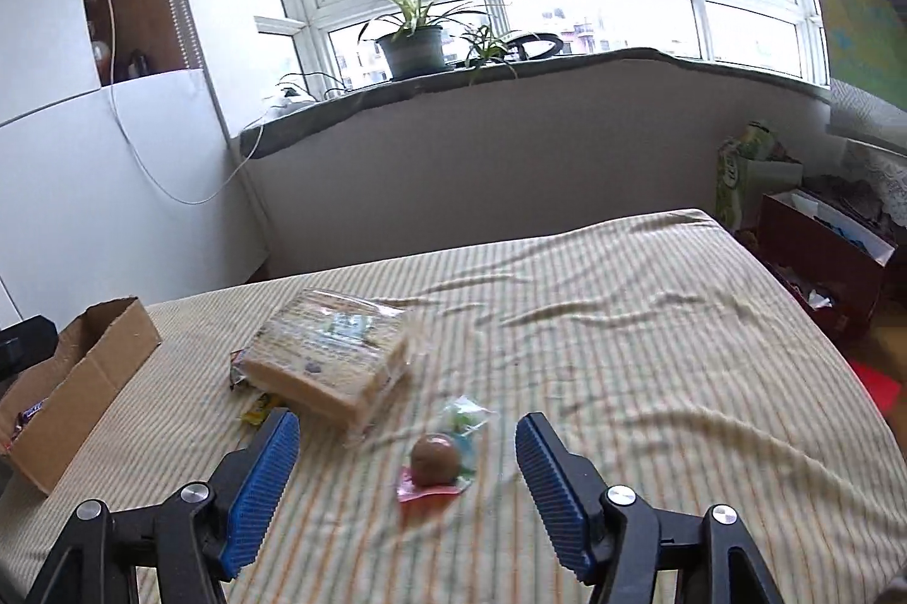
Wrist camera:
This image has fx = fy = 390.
1. What's the actual width across the brown snack at (434, 457)? Round it.
1 inch
